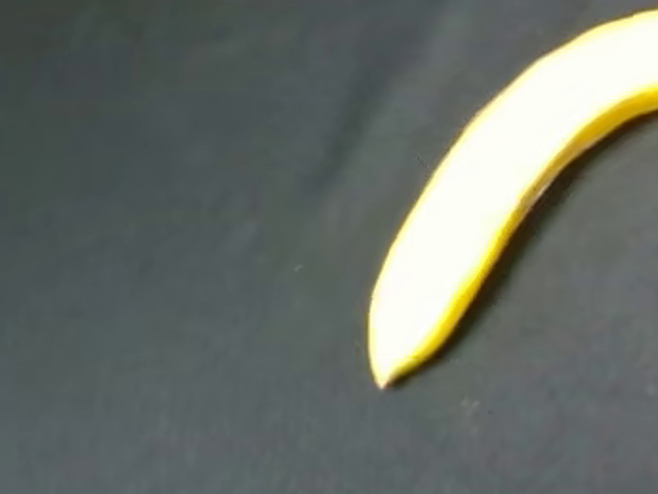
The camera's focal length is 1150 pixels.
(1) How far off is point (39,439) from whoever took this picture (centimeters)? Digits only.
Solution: 39.0
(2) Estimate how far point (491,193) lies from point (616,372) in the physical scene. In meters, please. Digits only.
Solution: 0.073
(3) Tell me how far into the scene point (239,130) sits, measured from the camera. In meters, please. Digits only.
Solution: 0.432
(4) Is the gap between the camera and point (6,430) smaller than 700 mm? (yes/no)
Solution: yes
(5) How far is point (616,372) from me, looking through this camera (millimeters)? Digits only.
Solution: 391
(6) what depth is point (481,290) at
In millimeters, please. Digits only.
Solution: 404
